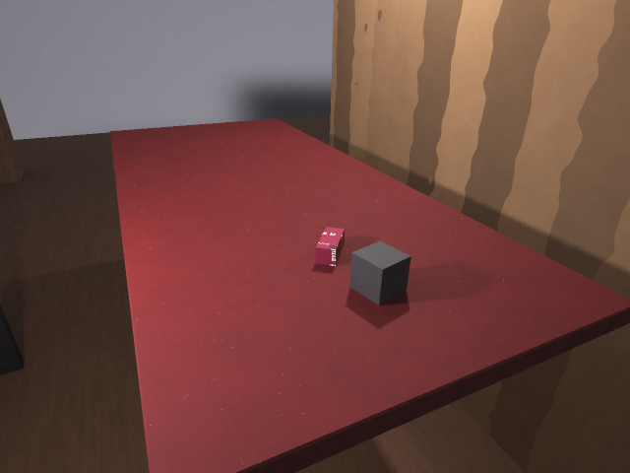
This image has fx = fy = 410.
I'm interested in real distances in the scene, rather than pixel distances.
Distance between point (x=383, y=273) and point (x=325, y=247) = 4.5 inches
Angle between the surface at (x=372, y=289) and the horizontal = 90 deg
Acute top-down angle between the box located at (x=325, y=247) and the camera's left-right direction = 76 deg
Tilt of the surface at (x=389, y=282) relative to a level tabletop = 90 deg
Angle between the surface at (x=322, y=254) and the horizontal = 90 deg
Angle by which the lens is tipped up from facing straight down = 63 deg
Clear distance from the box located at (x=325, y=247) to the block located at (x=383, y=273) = 1.9 inches
